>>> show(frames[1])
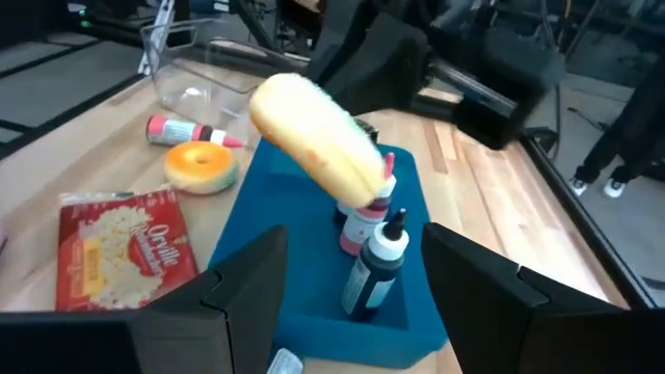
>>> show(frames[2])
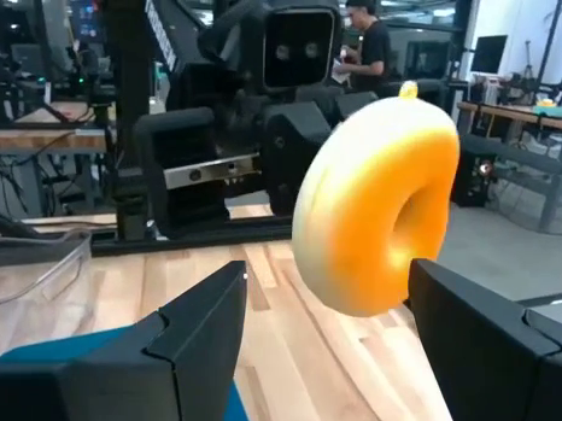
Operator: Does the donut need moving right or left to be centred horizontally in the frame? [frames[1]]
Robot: right
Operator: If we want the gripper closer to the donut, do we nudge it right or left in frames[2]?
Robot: right
